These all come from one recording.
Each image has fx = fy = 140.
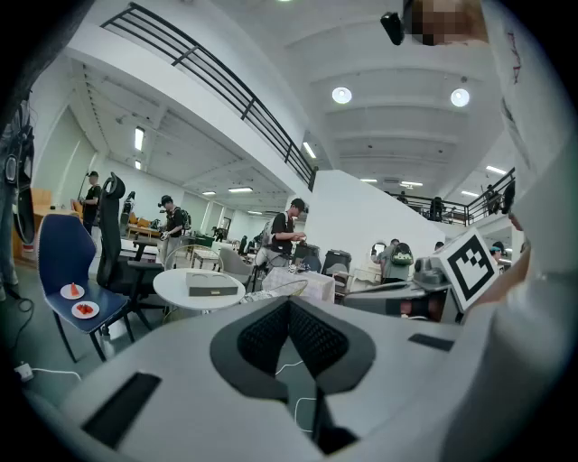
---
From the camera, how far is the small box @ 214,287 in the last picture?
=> 1.8 ft.
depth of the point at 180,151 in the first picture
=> 8.8 ft.
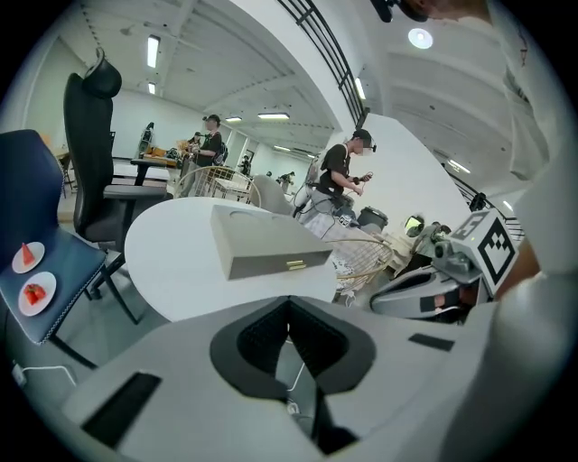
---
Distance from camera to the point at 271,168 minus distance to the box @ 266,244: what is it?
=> 17.2 ft.
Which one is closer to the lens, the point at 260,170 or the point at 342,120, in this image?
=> The point at 342,120.
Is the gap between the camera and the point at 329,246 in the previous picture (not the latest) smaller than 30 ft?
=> Yes.
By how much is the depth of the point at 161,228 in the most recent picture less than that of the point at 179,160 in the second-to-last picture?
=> 9.6 ft.
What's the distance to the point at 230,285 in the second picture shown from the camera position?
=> 0.6 ft.
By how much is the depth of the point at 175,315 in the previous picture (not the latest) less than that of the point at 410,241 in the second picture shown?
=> 4.9 ft.
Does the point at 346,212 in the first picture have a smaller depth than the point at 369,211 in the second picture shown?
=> No.
